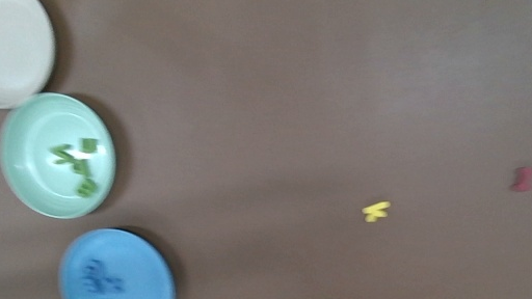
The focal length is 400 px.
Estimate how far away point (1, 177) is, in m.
0.688
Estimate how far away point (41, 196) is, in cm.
66.2
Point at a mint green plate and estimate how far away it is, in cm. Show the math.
Position in the image: (47, 181)
Endpoints: (57, 93), (57, 217)
Span in pixels = 217 - 93 = 124 px
Physical span ≈ 19.8 cm
Depth = focal length × physical span / span in pixels = 400 × 19.8 / 124 = 63.9 cm
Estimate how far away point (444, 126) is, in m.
0.551
